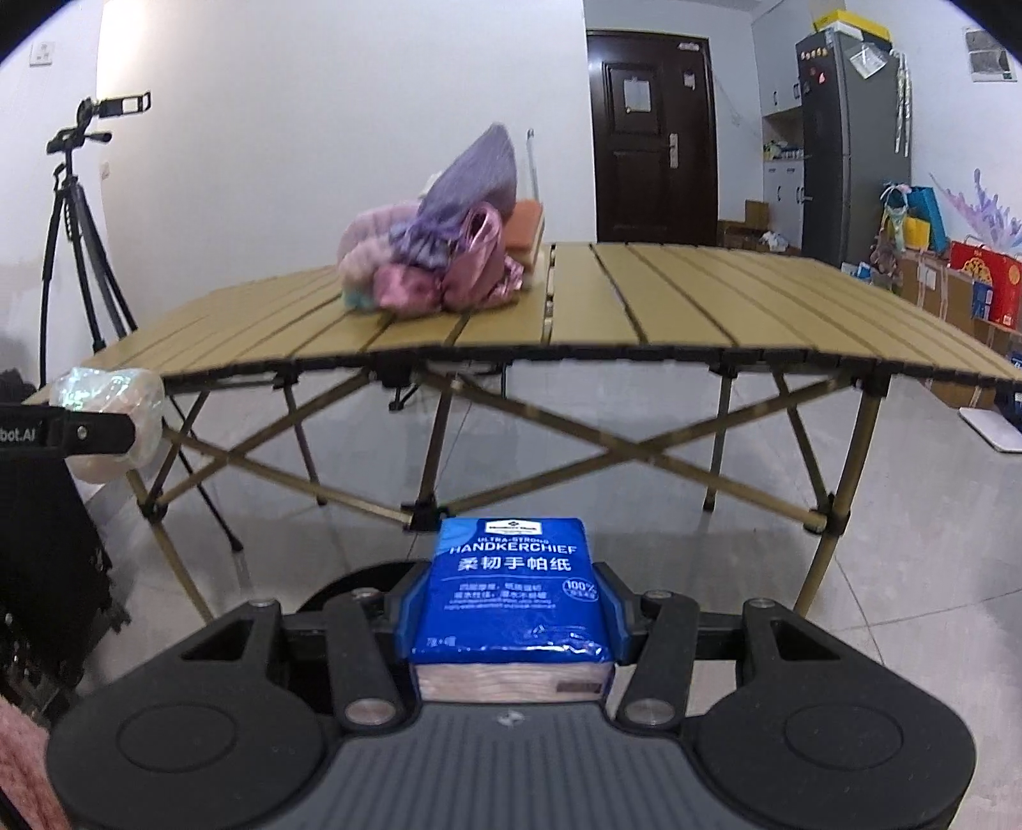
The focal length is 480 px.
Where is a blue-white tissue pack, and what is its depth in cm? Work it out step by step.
Location: (512, 612)
Opposite edges: (423, 610), (600, 610)
Size in the image = 600 − 423 = 177 px
True size ≈ 4.2 cm
Distance = focal length × true size ÷ size in the image = 480 × 4.2 ÷ 177 = 11.4 cm
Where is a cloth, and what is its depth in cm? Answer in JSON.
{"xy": [484, 174], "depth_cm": 30.6}
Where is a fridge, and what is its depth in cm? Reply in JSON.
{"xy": [846, 154], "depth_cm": 167.1}
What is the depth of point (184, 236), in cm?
180.1
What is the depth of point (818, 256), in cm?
225.0
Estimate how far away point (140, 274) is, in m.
1.912
